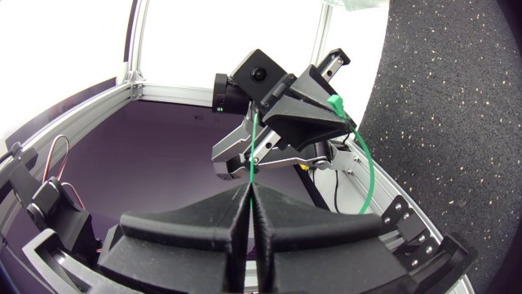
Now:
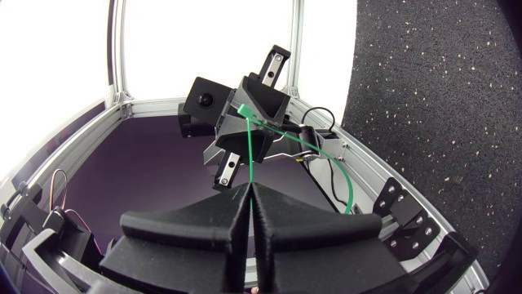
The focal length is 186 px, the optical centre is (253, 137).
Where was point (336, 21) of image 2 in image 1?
[363, 38]
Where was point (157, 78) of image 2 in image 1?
[173, 63]
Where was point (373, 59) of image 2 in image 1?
[395, 80]
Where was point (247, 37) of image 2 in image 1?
[271, 38]
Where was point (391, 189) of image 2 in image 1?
[398, 206]
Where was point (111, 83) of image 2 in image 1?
[125, 60]
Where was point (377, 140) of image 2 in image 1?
[389, 158]
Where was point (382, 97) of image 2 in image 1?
[399, 118]
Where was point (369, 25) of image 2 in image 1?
[396, 47]
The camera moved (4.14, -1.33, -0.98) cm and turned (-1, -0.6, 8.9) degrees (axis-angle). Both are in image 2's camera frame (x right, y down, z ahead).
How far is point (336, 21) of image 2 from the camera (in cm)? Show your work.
Same point in image 1: (363, 38)
Lens distortion: too large to triangulate
Estimated depth ≈ 44.2 cm
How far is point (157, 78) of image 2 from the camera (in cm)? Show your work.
Same point in image 1: (173, 63)
Lens distortion: too large to triangulate
Estimated depth ≈ 67.4 cm
